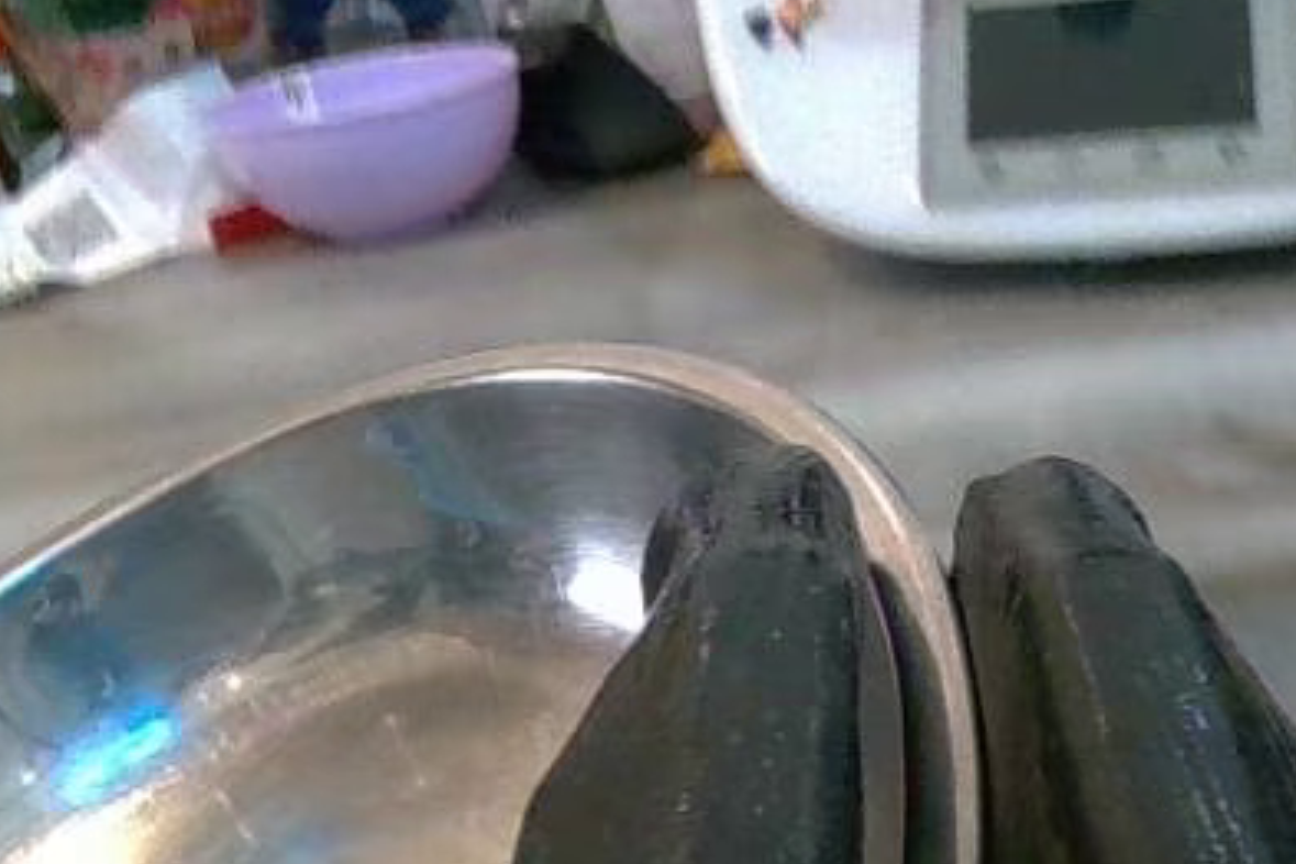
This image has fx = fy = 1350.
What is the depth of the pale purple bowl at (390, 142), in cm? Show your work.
True span ≈ 12.2 cm
Edge pixels: (222, 165), (513, 126)
Span in pixels = √((513 - 222)² + (165 - 126)²) = 294 px
Depth = focal length × true span / span in pixels = 1350 × 12.2 / 294 = 56.0 cm
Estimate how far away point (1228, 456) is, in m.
0.325
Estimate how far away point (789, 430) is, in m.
0.135
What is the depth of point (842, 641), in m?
0.075
